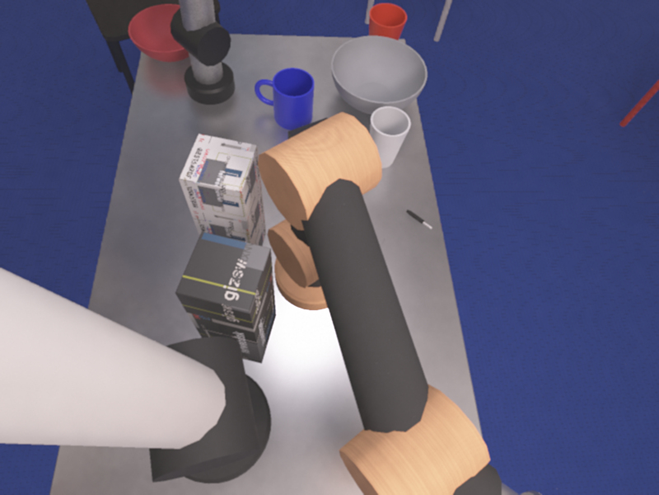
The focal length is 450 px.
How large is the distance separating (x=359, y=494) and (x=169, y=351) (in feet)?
1.156

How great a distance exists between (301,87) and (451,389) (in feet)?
1.892

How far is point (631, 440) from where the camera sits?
4.946 ft

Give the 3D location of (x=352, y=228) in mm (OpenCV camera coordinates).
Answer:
(22, -17, 425)

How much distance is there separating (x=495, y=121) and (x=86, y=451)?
83.08 inches

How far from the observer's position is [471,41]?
7.936 feet

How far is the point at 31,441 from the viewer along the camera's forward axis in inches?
9.23

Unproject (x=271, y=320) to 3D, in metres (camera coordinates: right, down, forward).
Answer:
(-0.080, 0.100, 0.622)

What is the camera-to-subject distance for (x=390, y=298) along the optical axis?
41.6cm

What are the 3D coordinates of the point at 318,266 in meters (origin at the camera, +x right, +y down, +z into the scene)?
(-0.011, 0.019, 0.436)

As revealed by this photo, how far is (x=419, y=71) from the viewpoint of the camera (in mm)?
861

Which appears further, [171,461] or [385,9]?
[385,9]

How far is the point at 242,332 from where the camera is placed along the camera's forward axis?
0.515m

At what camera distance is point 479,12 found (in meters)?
2.542

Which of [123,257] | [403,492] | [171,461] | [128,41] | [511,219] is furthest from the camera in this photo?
[128,41]

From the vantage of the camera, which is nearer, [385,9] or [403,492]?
[403,492]

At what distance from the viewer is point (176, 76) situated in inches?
34.64

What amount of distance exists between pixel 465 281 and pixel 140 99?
1.319 m

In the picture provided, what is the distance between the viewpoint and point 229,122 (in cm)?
83.5

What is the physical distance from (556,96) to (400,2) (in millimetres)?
1000

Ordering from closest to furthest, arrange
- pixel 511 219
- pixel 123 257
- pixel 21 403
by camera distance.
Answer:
pixel 21 403, pixel 123 257, pixel 511 219

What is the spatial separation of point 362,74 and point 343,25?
1.717 metres

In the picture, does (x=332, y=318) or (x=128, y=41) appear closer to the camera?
(x=332, y=318)
